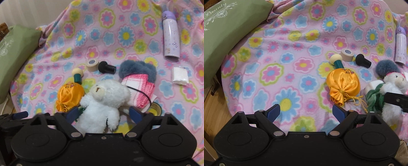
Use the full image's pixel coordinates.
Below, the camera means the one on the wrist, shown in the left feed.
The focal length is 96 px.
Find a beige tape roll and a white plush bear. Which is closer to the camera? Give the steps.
Beige tape roll: pixel (92, 65), depth: about 31.1 cm
White plush bear: pixel (102, 102), depth: about 14.1 cm
Compare the depths: 14.1 < 31.1
Closer to the camera: white plush bear
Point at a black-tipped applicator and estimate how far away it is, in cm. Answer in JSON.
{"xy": [107, 68], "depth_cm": 29.1}
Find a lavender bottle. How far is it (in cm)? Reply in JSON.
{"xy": [171, 34], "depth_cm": 24.0}
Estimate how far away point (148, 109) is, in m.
0.197
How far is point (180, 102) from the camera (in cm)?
17.8
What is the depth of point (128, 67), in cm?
20.8
